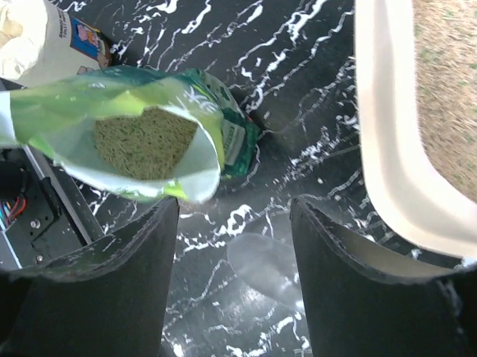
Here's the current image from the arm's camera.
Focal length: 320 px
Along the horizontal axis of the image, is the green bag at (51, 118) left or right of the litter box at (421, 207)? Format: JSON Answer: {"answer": "left"}
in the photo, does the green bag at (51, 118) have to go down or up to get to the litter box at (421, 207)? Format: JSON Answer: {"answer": "down"}
